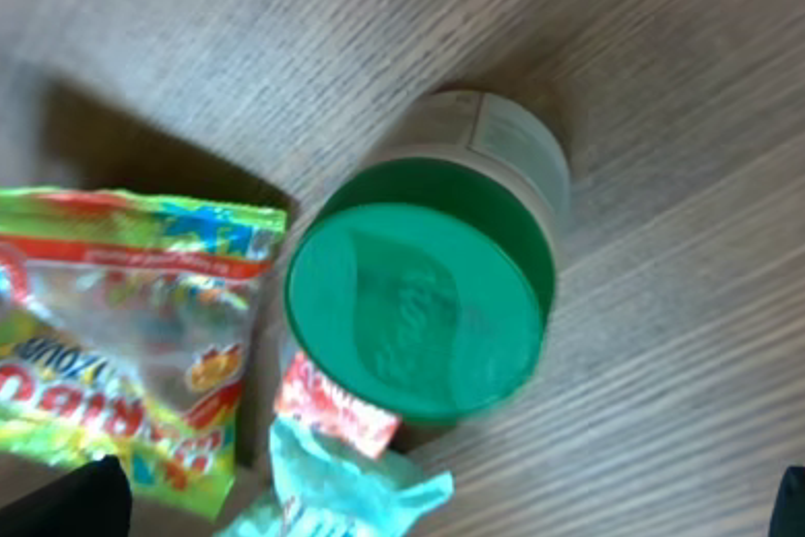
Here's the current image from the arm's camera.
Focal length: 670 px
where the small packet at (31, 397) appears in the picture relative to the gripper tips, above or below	above
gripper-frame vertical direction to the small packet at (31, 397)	down
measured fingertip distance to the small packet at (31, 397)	10.3 inches
